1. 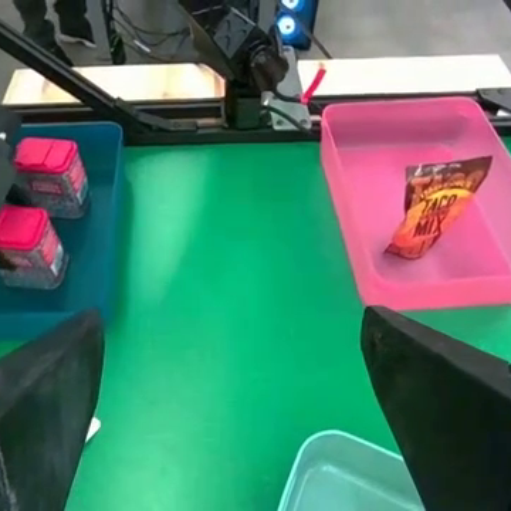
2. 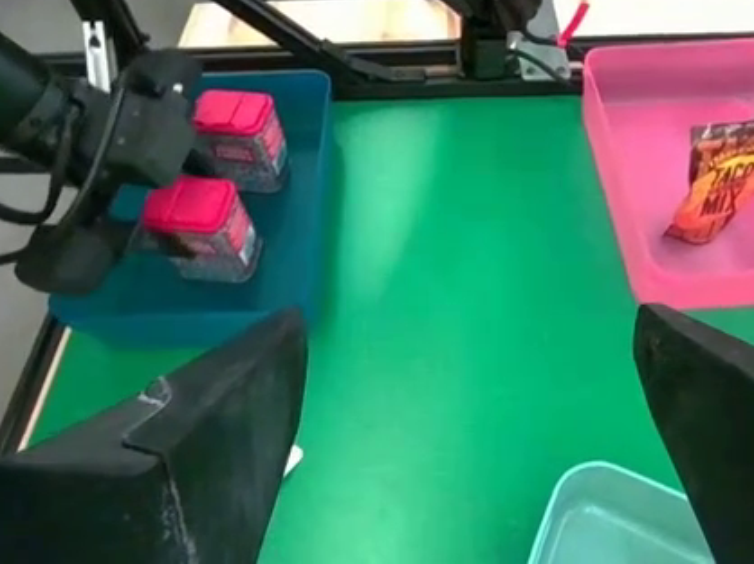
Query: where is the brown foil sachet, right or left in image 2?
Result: Right
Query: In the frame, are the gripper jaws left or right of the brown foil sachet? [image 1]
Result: Left
